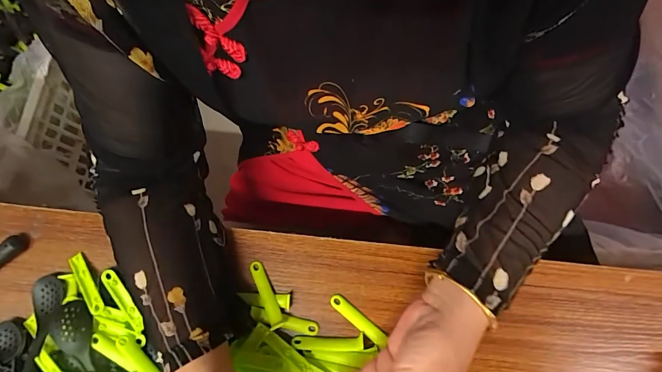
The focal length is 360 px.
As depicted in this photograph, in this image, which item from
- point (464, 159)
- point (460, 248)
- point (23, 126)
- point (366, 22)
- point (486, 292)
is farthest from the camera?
point (23, 126)

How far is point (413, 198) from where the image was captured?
475mm

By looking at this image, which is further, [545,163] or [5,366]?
[5,366]

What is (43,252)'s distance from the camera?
0.41m

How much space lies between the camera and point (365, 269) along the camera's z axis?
1.334 ft

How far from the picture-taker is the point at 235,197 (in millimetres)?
564

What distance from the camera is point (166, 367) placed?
0.30m

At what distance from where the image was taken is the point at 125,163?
34.7 centimetres

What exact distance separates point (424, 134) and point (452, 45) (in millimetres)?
177

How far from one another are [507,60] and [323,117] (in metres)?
0.16

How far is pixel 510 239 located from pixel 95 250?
435 mm

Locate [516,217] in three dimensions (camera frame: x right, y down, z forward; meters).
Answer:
(0.155, 0.026, 0.301)

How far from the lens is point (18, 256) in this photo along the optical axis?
0.41 metres

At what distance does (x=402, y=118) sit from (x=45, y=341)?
43.5 cm

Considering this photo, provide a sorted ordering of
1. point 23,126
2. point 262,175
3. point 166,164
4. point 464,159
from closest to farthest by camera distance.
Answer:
point 166,164
point 464,159
point 262,175
point 23,126

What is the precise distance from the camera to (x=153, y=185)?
35.7 centimetres

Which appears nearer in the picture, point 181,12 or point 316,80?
point 181,12

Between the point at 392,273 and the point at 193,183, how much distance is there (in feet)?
0.79

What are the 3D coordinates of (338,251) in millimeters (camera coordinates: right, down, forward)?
(9, 74, 411)

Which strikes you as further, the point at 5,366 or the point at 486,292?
the point at 5,366

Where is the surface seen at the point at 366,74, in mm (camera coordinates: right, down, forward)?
(28, -89, 288)

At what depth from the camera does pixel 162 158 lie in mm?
354

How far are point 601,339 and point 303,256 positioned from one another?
335mm
